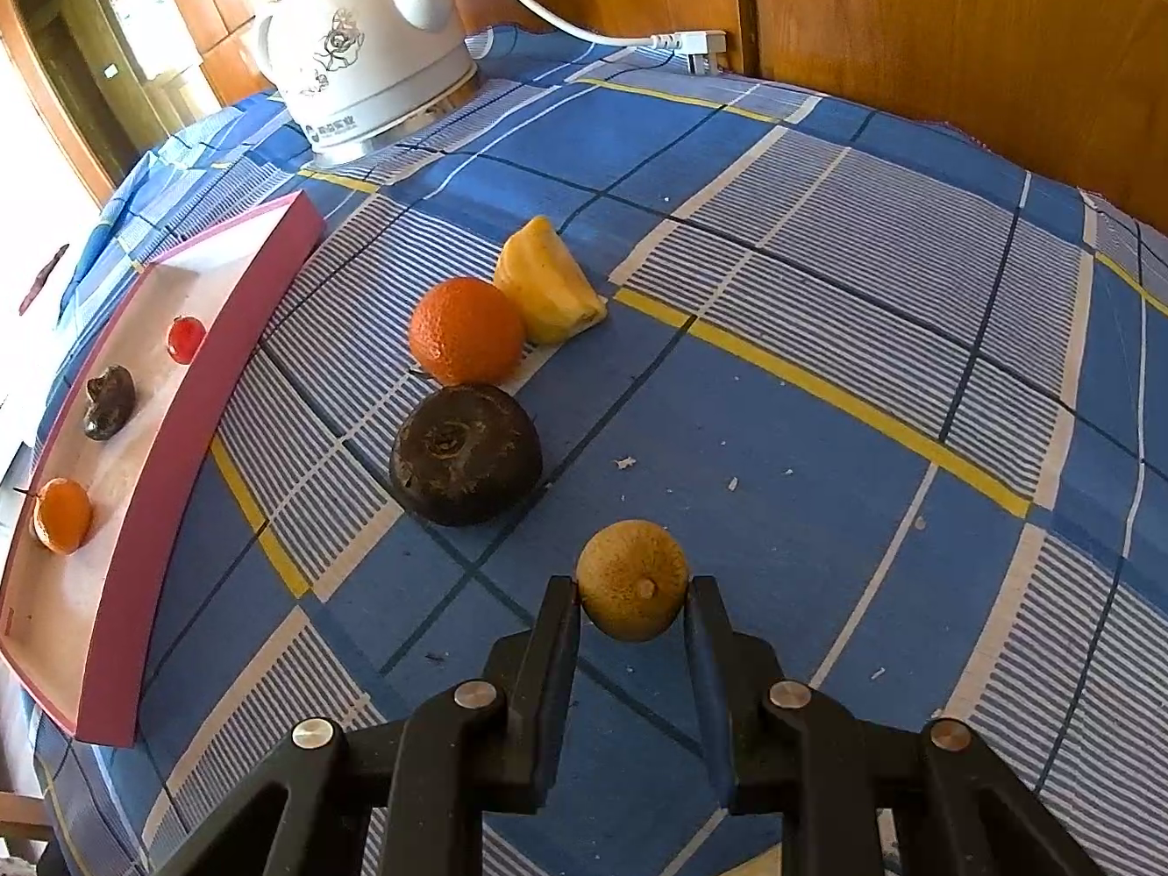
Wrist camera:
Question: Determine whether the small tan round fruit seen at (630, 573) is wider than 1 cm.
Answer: yes

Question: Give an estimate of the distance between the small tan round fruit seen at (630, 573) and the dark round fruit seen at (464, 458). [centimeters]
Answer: 6.1 cm

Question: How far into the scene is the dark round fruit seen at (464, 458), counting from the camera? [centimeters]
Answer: 14.5 cm

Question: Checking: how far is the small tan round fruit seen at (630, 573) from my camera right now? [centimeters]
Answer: 11.3 cm

